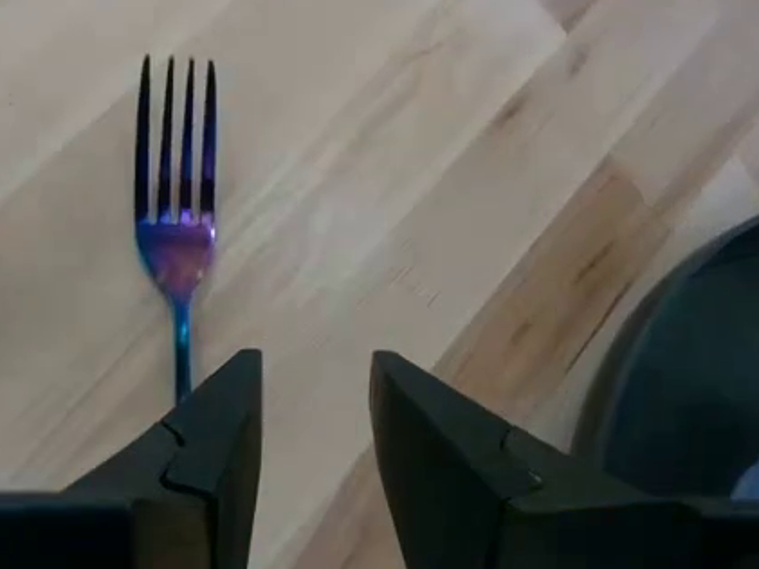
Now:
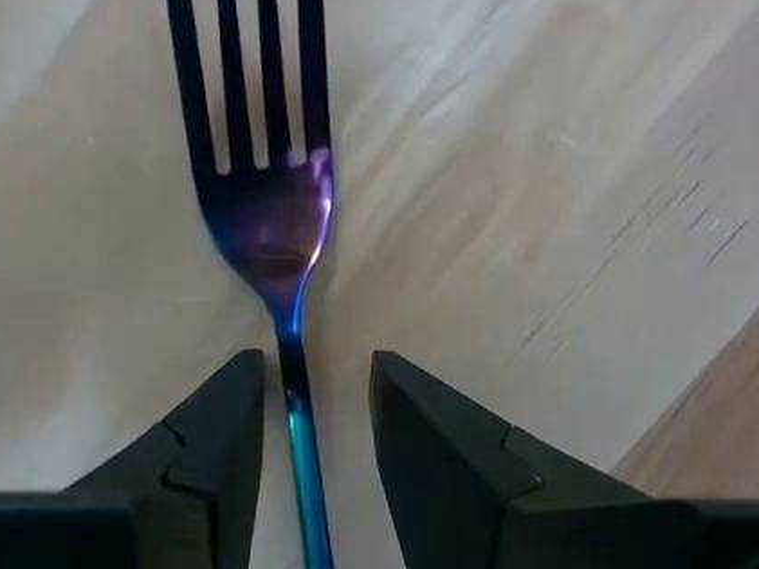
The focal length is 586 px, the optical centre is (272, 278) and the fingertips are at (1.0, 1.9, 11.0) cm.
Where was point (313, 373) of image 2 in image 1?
[191, 351]
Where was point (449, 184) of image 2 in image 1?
[277, 248]
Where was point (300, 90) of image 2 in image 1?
[200, 180]
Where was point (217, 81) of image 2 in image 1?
[154, 172]
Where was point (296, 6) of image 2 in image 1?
[202, 130]
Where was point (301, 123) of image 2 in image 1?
[199, 200]
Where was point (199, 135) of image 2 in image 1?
[141, 199]
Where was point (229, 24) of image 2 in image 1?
[166, 141]
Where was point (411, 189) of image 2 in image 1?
[256, 248]
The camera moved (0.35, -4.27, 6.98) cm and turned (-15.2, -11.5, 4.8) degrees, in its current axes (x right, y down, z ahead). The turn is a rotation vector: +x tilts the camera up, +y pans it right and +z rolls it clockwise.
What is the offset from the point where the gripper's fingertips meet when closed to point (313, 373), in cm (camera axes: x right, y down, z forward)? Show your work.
Same point in image 1: (191, 351)
Lens distortion: small
With the camera's turn undone = (191, 351) rotated by (15.2, 11.5, -4.8) degrees = (309, 196)
Shift in y = 196 - 373 = -177 px
Pixels from centre = 196 - 278 = -82 px
Depth = (focal length * move down - pixels from centre * move ahead) / shift = (586 * (-4.27) - (-82) * 6.98) / (-177) = (-2502.22 - (-572.36)) / (-177) = -1929.86 / (-177) = 10.9 cm
Right of the camera = (x - centre x) * depth / focal length = (313 - 272) * 10.9 / 586 = 0.8 cm
Down from the camera = (y - centre y) * depth / focal length = (373 - 278) * 10.9 / 586 = 1.8 cm
Offset = (right, down, depth) - fingertips = (0.8, 1.8, 10.9) - (1.0, 1.9, 11.0) = (-0.2, -0.1, -0.1) cm
Would the fingertips close on that exact spot? yes
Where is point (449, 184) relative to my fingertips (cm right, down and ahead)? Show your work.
Same point in image 1: (277, 248)
Lens distortion: small
With the camera's turn undone = (277, 248) rotated by (15.2, 11.5, -4.8) degrees = (391, 78)
Shift in y = 78 - 184 = -106 px
Pixels from centre = 78 - 278 = -200 px
Depth = (focal length * move down - pixels from centre * move ahead) / shift = (586 * (-4.27) - (-200) * 6.98) / (-106) = (-2502.22 - (-1396)) / (-106) = -1106.22 / (-106) = 10.4 cm
Right of the camera = (x - centre x) * depth / focal length = (449 - 272) * 10.4 / 586 = 3.1 cm
Down from the camera = (y - centre y) * depth / focal length = (184 - 278) * 10.4 / 586 = -1.7 cm
Offset = (right, down, depth) - fingertips = (3.1, -1.7, 10.4) - (1.0, 1.9, 11.0) = (2.1, -3.6, -0.6) cm
Would the fingertips close on that exact spot? no
